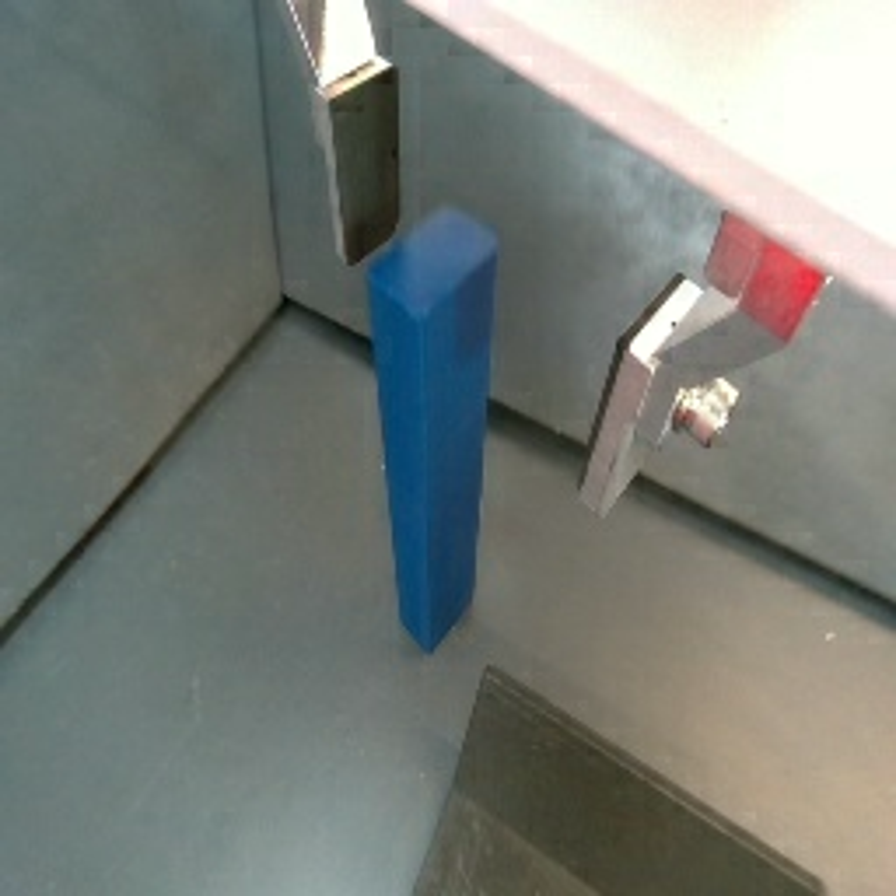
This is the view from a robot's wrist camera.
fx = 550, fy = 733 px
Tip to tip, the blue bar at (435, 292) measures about 0.15 meters.
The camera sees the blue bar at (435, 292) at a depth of 0.14 meters.
